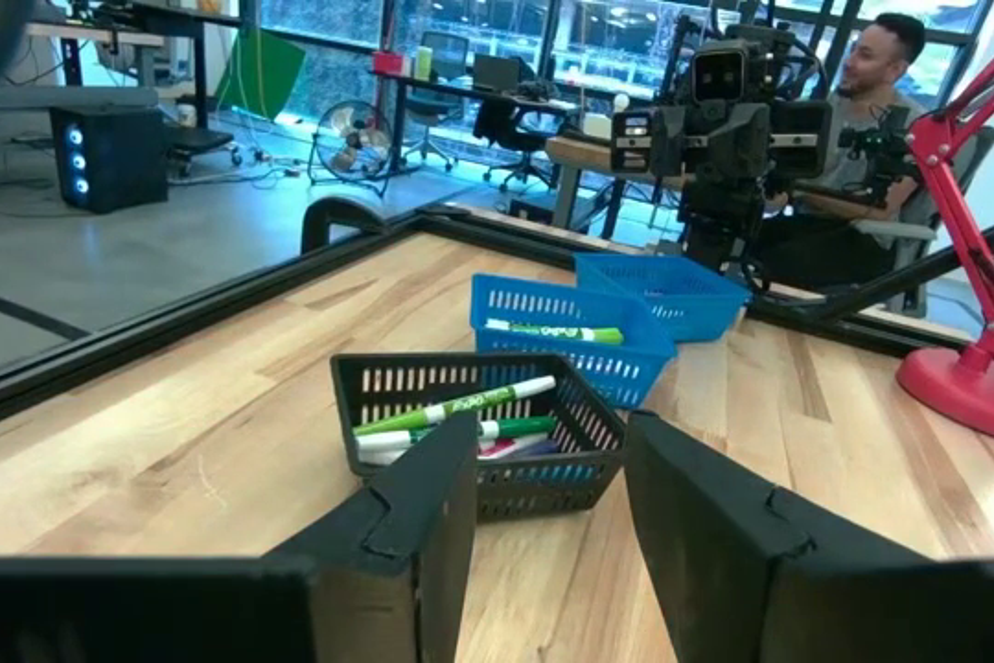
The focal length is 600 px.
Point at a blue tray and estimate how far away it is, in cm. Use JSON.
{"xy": [621, 369], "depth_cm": 43.6}
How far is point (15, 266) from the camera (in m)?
2.42
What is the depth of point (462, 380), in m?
0.39
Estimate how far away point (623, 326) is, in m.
0.53
